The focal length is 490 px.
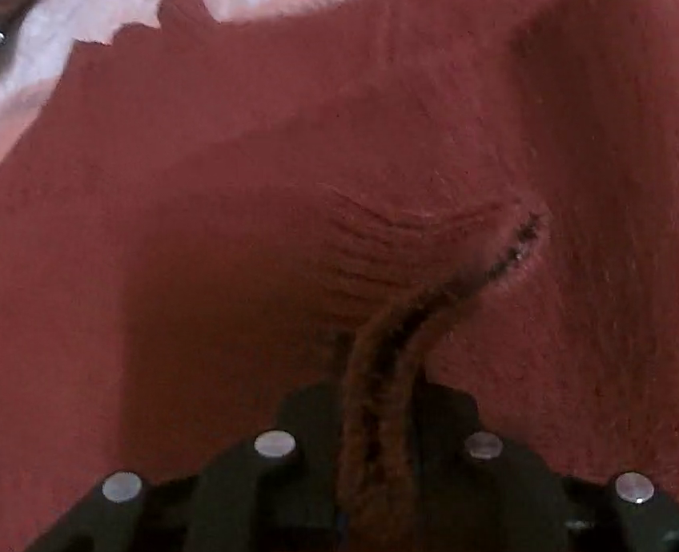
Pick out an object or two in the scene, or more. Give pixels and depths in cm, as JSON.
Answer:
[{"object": "sweater", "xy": [295, 204], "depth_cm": 14.9}]

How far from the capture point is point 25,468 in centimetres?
21.0

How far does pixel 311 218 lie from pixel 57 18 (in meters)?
0.375

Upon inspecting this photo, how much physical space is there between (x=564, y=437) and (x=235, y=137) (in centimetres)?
14.7

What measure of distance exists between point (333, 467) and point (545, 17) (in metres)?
0.113

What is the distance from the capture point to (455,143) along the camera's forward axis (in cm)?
12.6

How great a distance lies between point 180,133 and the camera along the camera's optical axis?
0.195m

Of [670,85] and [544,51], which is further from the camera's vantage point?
[544,51]

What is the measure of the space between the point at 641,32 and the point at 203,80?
6.84 inches

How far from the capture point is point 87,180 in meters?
0.226

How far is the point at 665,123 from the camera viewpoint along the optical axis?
80 mm

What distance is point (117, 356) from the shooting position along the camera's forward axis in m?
0.174

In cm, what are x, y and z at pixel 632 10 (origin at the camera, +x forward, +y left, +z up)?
(8.0, -6.2, 5.6)

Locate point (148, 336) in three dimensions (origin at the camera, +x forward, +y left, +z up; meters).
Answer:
(0.167, 0.069, -0.022)

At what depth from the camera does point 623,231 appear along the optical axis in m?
0.089

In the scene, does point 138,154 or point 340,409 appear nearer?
point 340,409

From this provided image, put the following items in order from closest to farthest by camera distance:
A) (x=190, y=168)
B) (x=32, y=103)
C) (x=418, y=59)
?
(x=418, y=59), (x=190, y=168), (x=32, y=103)

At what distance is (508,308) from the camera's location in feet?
0.347
